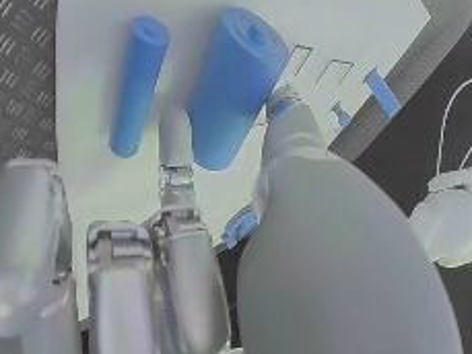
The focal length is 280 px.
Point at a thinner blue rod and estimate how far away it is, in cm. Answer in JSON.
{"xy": [137, 81], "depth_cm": 9.3}
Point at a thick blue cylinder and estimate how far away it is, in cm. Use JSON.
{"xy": [236, 87], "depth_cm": 11.0}
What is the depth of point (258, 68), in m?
0.104
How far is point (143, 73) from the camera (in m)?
0.091
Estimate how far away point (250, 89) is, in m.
0.110
